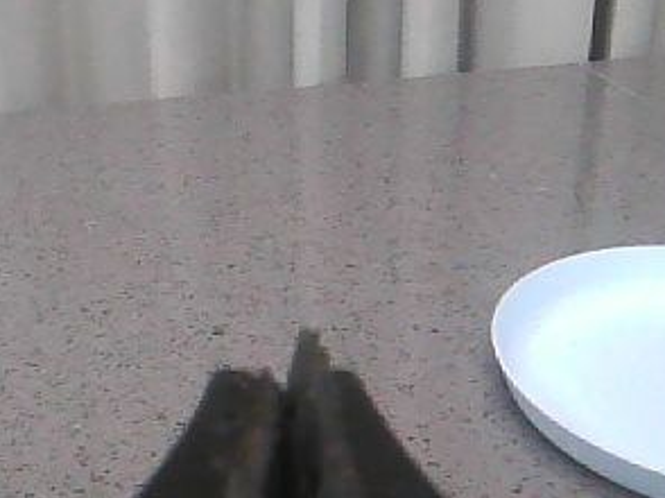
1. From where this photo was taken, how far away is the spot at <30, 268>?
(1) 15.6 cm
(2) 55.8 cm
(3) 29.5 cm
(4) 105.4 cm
(2) 55.8 cm
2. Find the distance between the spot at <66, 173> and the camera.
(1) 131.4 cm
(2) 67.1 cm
(2) 67.1 cm
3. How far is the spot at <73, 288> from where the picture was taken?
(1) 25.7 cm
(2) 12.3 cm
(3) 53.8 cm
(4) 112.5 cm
(3) 53.8 cm
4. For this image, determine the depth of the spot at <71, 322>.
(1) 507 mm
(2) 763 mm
(1) 507 mm
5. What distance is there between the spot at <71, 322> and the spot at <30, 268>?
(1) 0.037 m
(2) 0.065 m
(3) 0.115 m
(2) 0.065 m
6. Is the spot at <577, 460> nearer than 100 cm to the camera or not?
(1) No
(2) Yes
(2) Yes
